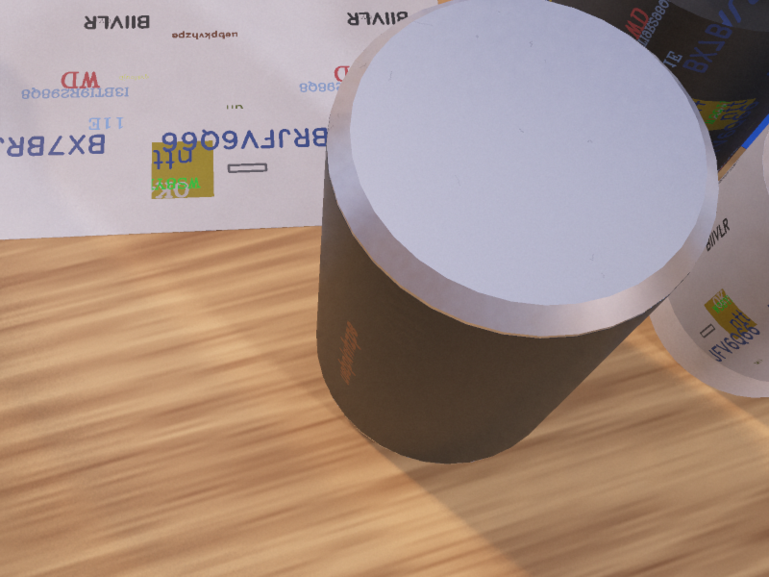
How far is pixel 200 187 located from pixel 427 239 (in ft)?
0.468

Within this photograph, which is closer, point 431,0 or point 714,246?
point 714,246

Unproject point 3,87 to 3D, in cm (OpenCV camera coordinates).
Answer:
(-12.4, -6.6, 27.7)

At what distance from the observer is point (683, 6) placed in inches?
7.93

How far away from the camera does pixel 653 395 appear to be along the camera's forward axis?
255 mm

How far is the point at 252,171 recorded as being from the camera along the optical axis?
27.3 cm

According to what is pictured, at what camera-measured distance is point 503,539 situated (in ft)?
0.768

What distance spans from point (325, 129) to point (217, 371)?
9.0cm

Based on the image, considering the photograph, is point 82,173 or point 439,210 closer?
point 439,210

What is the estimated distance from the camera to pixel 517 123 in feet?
0.513

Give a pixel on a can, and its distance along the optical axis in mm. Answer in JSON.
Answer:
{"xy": [499, 219], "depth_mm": 148}

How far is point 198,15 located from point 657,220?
20.2 cm

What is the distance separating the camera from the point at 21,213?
0.260 m

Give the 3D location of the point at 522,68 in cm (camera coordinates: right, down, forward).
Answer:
(2.6, -4.2, 16.1)

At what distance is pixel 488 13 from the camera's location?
166 millimetres

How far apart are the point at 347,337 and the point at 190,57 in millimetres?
145

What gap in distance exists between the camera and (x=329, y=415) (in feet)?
0.799

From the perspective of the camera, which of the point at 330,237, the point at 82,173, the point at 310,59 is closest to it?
the point at 330,237
